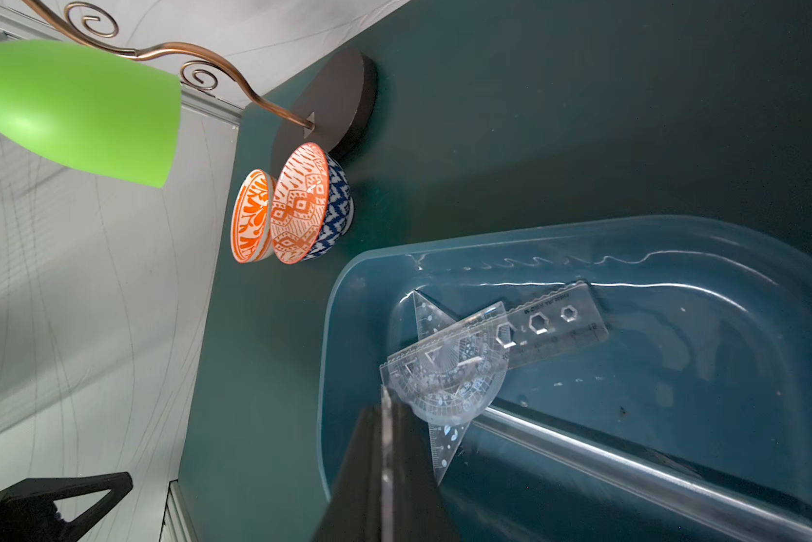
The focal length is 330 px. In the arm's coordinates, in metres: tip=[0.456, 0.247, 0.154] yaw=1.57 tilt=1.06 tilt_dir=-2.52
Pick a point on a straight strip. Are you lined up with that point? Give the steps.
Straight strip: pixel (556, 326)
Spot straight below the gripper: (559, 402)
Offset right in the picture ≈ 0.006 m
Offset up in the picture ≈ 0.039 m
Picture right, in the arm's axes = (cos(yaw), sin(yaw)) = (cos(1.57), sin(1.57)) = (0.001, 1.000)
Picture up, in the arm's axes = (-sin(yaw), cos(yaw)) = (-1.000, 0.001)
Move = offset right · picture right + offset up · picture up = 0.006 · (0.001, 1.000) + 0.039 · (-1.000, 0.001) = (-0.039, 0.006) m
Target = tip + move = (0.456, 0.247) + (-0.039, 0.006) = (0.417, 0.253) m
Distance to move = √((-0.039)² + 0.006²) = 0.039 m
Lined up (within 0.02 m)? 0.039 ≥ 0.02, so no
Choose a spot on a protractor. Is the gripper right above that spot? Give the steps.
Protractor: pixel (455, 376)
Spot straight below the gripper: (559, 402)
Offset right in the picture ≈ -0.062 m
Offset up in the picture ≈ 0.011 m
Picture right, in the arm's axes = (cos(yaw), sin(yaw)) = (cos(1.57), sin(1.57)) = (0.001, 1.000)
Picture up, in the arm's axes = (-sin(yaw), cos(yaw)) = (-1.000, 0.001)
Move = offset right · picture right + offset up · picture up = -0.062 · (0.001, 1.000) + 0.011 · (-1.000, 0.001) = (-0.011, -0.062) m
Target = tip + move = (0.456, 0.247) + (-0.011, -0.062) = (0.445, 0.185) m
Distance to move = √((-0.011)² + (-0.062)²) = 0.063 m
Lined up (within 0.02 m)? 0.063 ≥ 0.02, so no
